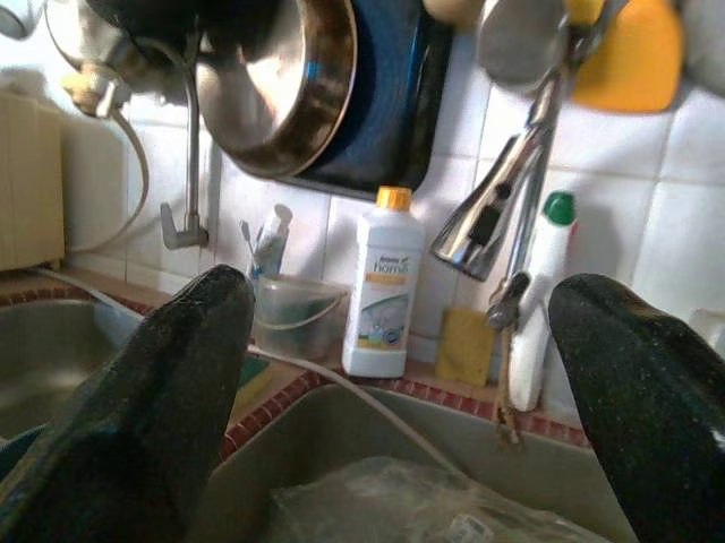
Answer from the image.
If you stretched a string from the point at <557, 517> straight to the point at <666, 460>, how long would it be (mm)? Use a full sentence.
Measured in 3D, the distance from the point at <557, 517> to the point at <666, 460> is 461 mm.
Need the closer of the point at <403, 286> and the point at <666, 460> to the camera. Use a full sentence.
Of the point at <403, 286> and the point at <666, 460>, the lower depth value goes to the point at <666, 460>.
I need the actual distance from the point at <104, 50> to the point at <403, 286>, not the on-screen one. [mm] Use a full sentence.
Measured point to point, the point at <104, 50> and the point at <403, 286> are 480 mm apart.
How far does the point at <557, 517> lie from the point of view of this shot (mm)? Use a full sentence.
In this image, the depth of the point at <557, 517> is roughly 443 mm.
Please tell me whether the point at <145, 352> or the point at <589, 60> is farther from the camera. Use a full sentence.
Between the point at <145, 352> and the point at <589, 60>, the more distant from the lens is the point at <589, 60>.
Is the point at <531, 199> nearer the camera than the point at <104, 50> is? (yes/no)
yes
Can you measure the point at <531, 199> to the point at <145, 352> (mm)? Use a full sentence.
The actual distance between the point at <531, 199> and the point at <145, 352> is close to 482 mm.
